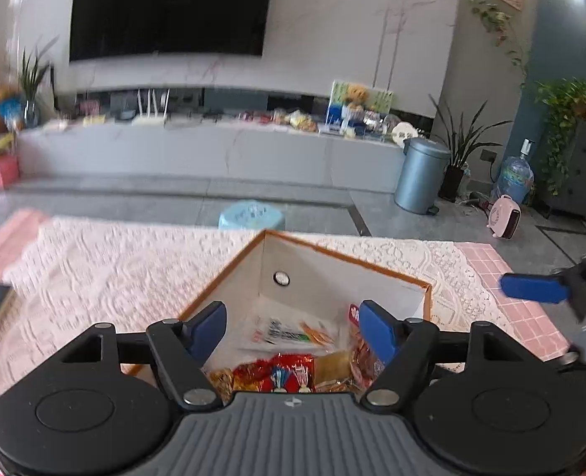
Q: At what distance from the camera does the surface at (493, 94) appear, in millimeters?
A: Approximately 1751 millimeters.
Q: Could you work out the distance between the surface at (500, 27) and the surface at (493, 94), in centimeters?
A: Approximately 54 centimeters.
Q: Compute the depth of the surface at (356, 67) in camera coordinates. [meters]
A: Approximately 1.63 meters.
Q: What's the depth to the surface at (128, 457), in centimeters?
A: Approximately 4 centimeters.
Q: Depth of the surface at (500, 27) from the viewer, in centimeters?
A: Approximately 145 centimeters.
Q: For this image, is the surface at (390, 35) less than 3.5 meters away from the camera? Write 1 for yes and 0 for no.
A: 1
